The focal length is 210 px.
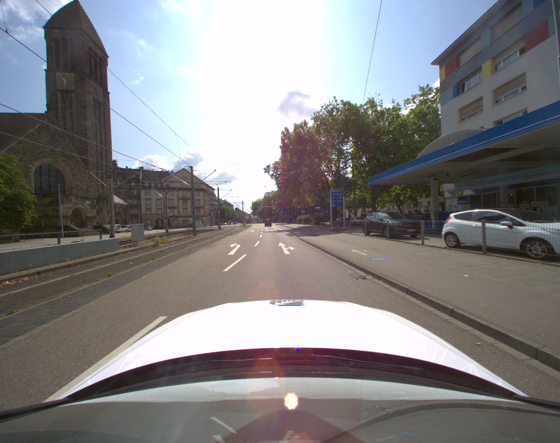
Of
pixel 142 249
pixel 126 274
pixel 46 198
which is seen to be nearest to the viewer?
pixel 126 274

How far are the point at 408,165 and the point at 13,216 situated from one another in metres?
40.8

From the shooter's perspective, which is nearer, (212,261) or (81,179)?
(212,261)

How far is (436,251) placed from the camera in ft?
24.8

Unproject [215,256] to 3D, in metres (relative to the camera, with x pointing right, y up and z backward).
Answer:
(-2.88, -1.50, -8.82)

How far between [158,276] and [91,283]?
1.51m

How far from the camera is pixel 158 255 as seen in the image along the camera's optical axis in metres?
9.67

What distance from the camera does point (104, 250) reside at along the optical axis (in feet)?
32.1

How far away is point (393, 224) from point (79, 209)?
49203 millimetres

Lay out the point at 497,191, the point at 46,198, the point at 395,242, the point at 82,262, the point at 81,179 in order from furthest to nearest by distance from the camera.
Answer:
1. the point at 81,179
2. the point at 46,198
3. the point at 497,191
4. the point at 395,242
5. the point at 82,262

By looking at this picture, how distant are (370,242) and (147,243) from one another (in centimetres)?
1304

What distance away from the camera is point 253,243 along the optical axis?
13.6 m

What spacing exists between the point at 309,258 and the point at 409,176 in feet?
43.5

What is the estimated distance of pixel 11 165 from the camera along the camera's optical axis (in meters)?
25.0

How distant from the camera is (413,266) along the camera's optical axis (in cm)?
589

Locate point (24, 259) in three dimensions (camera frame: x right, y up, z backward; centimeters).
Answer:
(-807, -119, -651)

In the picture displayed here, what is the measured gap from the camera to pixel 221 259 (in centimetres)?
823

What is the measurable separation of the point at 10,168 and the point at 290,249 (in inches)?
1389

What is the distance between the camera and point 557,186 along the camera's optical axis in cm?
1505

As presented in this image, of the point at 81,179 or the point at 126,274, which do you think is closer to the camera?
the point at 126,274

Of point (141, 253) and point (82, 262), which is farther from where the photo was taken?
point (141, 253)

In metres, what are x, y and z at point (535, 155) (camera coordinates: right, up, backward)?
(15.34, 3.88, -12.77)

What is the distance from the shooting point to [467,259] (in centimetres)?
604
